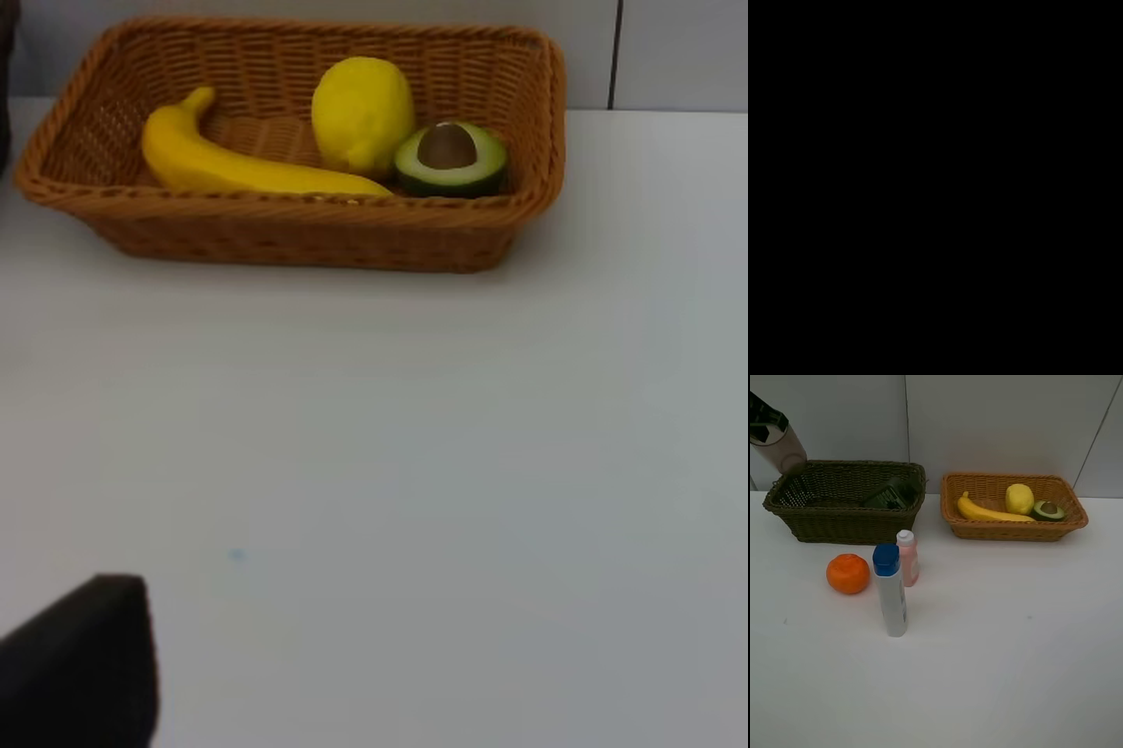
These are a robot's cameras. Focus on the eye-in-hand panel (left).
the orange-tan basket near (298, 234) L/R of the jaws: Left
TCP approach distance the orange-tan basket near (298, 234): 16.0 inches
